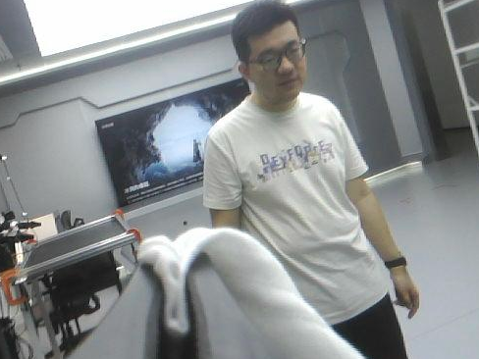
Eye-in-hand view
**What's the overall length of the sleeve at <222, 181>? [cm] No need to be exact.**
about 15 cm

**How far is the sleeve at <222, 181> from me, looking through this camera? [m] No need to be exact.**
about 1.13 m

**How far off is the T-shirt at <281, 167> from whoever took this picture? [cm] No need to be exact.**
about 110 cm

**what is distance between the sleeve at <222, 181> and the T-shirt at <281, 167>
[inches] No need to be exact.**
about 5 in

